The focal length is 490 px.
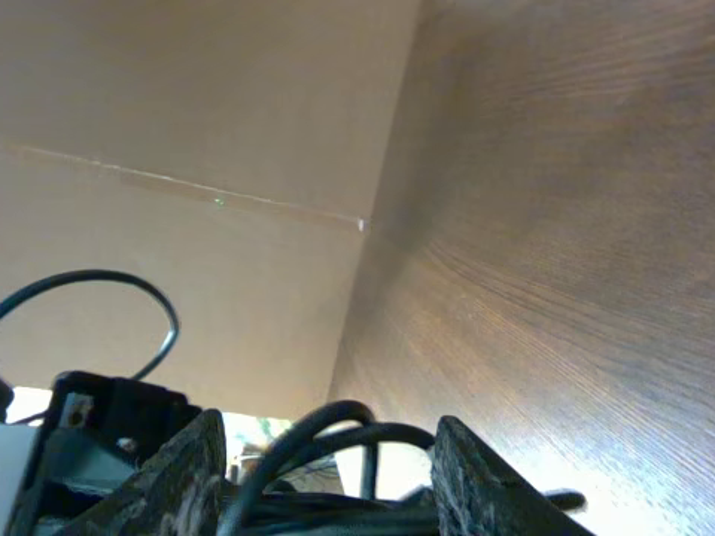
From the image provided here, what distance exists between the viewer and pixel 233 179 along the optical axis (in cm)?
81.9

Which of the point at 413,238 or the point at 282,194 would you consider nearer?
the point at 413,238

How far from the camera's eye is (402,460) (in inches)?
21.64

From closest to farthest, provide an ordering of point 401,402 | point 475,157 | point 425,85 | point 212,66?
1. point 475,157
2. point 401,402
3. point 425,85
4. point 212,66

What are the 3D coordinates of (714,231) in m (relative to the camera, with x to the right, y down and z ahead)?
(0.175, -0.018, 0.245)

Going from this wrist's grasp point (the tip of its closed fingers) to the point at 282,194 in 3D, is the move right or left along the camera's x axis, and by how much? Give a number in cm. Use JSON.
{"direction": "left", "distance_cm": 12.8}

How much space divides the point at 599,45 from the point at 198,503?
396 mm

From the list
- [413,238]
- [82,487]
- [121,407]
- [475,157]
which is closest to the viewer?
[82,487]

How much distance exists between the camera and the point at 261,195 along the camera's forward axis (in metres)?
0.84

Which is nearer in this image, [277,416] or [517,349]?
[517,349]

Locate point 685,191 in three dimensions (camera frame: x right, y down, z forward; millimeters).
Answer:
(174, -41, 264)

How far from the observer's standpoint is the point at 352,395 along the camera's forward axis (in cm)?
78.4

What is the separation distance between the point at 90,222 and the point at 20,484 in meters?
0.69

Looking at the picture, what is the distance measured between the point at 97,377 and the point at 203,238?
0.64m

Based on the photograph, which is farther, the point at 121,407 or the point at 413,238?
the point at 413,238

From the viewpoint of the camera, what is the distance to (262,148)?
82.1cm

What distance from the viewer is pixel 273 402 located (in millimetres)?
923

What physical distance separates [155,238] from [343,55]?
448 mm

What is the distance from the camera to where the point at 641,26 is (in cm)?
31.9

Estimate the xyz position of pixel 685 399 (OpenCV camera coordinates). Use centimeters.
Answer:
(16.0, 6.4, 24.2)

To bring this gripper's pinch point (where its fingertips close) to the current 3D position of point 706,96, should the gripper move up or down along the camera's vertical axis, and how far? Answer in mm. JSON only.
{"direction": "up", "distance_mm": 125}

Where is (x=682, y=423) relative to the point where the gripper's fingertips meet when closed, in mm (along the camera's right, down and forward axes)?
(162, 41, 146)

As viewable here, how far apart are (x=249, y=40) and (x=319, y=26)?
12.0 cm

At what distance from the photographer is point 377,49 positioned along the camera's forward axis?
0.83 metres

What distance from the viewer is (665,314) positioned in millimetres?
262

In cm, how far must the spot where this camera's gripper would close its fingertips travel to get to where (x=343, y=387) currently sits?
76.8

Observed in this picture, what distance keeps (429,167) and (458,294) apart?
0.715 feet
